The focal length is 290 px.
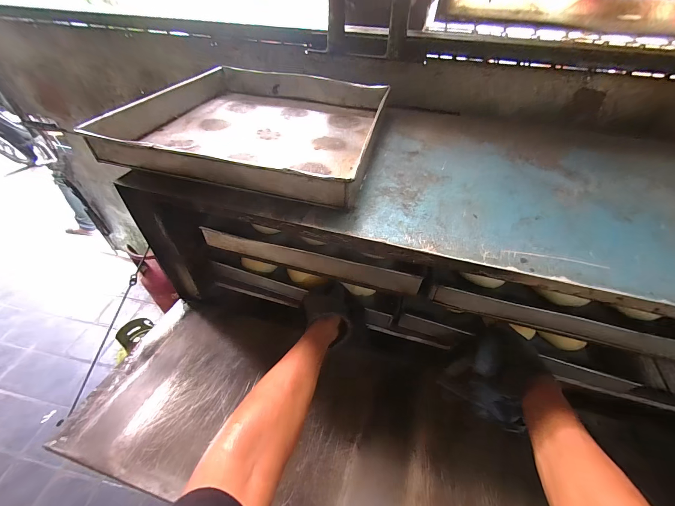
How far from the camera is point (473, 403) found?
52.1 cm

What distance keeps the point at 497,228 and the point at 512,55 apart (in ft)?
1.947

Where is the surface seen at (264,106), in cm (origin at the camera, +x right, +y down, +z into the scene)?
(-18.4, -36.7, 71.8)

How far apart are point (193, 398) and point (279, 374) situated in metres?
0.250

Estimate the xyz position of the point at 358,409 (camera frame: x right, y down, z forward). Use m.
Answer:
(0.038, 0.286, 0.523)

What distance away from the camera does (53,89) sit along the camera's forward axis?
1.202 m

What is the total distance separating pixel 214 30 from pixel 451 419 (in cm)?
113.4

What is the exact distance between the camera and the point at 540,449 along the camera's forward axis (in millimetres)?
366

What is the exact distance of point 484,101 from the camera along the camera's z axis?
2.586 ft

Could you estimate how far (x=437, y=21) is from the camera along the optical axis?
81.5 cm

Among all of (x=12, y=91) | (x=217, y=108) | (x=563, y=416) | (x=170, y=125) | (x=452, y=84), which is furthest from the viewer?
(x=12, y=91)

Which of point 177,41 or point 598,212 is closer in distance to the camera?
point 598,212

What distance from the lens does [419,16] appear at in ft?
2.366

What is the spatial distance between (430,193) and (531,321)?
0.925ft

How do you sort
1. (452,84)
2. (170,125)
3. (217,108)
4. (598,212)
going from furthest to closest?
(452,84) → (217,108) → (170,125) → (598,212)

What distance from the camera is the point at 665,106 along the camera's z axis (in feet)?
2.213

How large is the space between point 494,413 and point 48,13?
5.404 ft

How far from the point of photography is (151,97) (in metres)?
0.575

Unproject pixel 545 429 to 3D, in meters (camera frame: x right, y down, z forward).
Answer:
(0.279, 0.237, 0.384)

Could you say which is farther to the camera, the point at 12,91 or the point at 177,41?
the point at 12,91

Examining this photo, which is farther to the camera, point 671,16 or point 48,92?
point 48,92

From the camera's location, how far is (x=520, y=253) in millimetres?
385

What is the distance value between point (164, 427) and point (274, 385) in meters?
0.272
